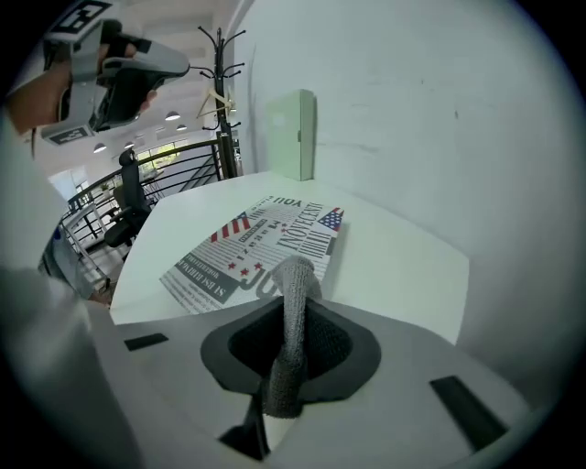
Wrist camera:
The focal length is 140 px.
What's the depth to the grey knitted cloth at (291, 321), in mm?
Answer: Its depth is about 88 millimeters.
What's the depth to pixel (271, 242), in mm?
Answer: Its depth is about 184 millimeters.
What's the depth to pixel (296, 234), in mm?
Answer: Its depth is about 196 millimeters.
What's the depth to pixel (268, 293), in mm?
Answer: Its depth is about 125 millimeters.
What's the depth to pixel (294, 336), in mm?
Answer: Its depth is about 83 millimeters.
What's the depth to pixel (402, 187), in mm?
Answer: Its depth is about 278 millimeters.
